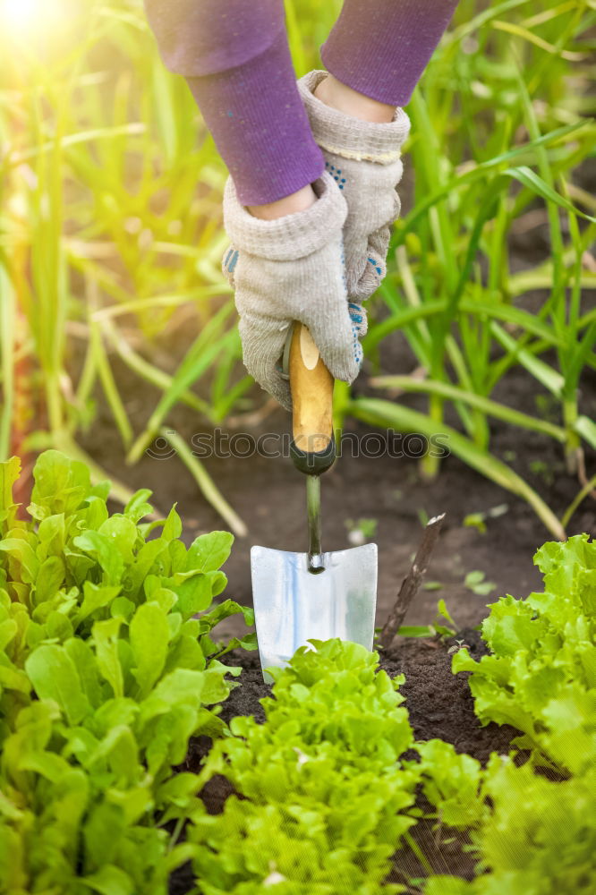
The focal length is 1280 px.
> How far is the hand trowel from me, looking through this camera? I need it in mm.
Roughly 975 millimetres
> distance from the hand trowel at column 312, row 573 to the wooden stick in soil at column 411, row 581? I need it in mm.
Roughly 76 millimetres
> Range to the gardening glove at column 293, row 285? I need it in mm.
Roughly 847 millimetres
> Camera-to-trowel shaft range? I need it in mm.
Roughly 953 millimetres
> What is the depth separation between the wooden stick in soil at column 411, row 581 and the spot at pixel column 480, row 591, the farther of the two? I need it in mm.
Roughly 200 millimetres
